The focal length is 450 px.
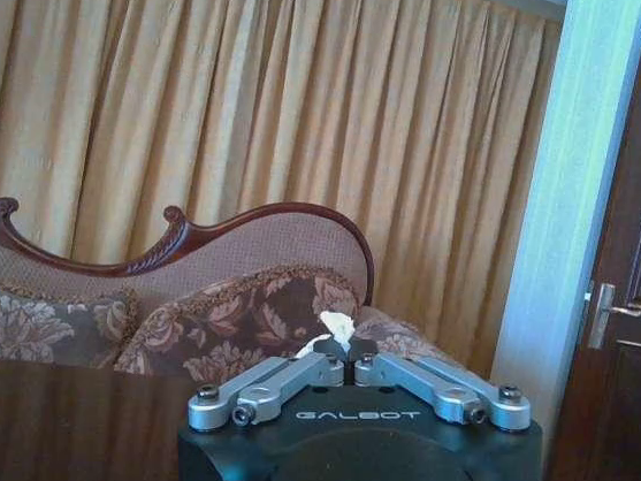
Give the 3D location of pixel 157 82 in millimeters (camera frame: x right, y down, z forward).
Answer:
(-769, -746, 2115)

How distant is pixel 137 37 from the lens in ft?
6.892

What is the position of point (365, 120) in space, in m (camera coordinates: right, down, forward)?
(0.234, -0.629, 2.358)

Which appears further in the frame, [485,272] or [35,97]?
[485,272]

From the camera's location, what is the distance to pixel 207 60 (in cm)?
214.1

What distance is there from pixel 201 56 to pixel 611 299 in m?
2.017

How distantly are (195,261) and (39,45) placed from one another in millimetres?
1289

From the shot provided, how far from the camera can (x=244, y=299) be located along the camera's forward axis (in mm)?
1472

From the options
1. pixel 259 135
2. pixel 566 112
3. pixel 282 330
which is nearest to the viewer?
pixel 282 330

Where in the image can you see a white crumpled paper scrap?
(340, 327)

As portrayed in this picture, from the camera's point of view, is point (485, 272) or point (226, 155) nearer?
point (226, 155)

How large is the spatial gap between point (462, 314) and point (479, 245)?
0.408 meters

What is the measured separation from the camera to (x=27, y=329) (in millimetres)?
1332

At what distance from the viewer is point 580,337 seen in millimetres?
1635

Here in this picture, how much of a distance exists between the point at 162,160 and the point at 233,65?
1.870ft

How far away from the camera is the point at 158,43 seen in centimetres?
210.9

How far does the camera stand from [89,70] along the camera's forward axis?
2032mm

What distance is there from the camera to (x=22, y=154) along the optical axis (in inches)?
80.23
